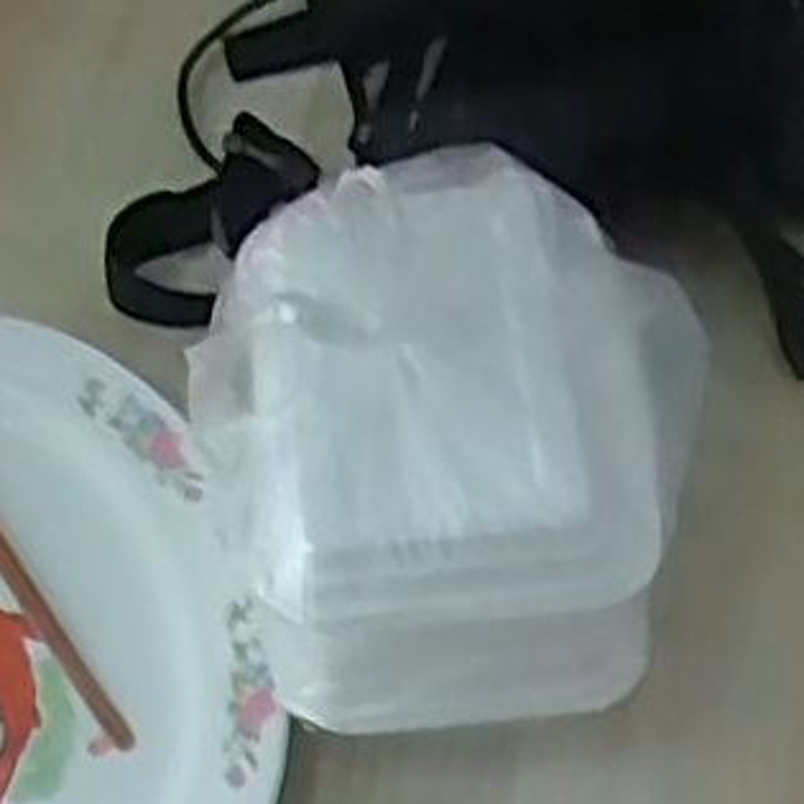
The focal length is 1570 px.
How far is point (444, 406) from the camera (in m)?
0.514
